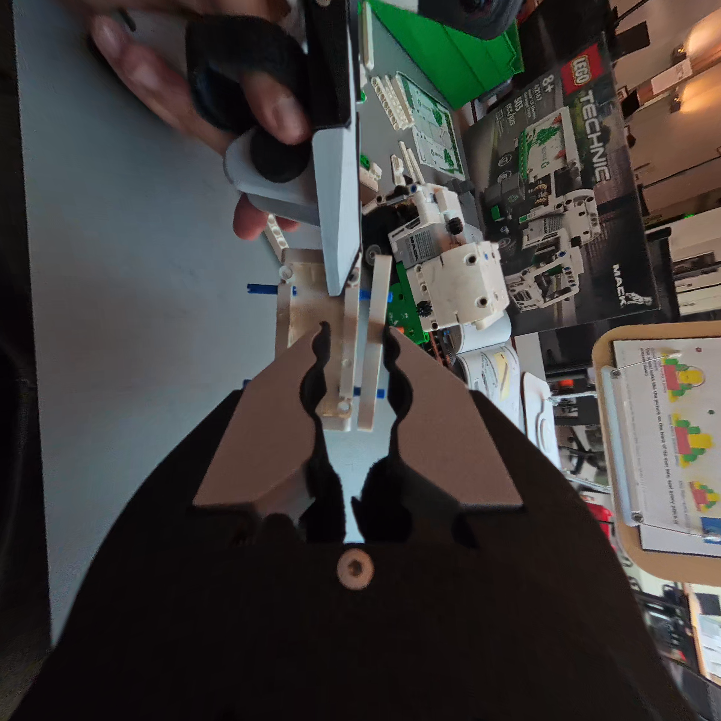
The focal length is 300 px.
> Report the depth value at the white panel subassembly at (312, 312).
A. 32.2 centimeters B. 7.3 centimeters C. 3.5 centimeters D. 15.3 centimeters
D.
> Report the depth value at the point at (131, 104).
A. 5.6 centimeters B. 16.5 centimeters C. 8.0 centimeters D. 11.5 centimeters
B.
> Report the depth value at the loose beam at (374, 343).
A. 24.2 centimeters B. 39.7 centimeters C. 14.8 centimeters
C.
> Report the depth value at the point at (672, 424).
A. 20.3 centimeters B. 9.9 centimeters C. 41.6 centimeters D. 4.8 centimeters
C.
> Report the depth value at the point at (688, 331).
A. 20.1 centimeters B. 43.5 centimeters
B.
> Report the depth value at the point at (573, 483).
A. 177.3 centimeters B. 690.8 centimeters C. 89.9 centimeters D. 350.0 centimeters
D.
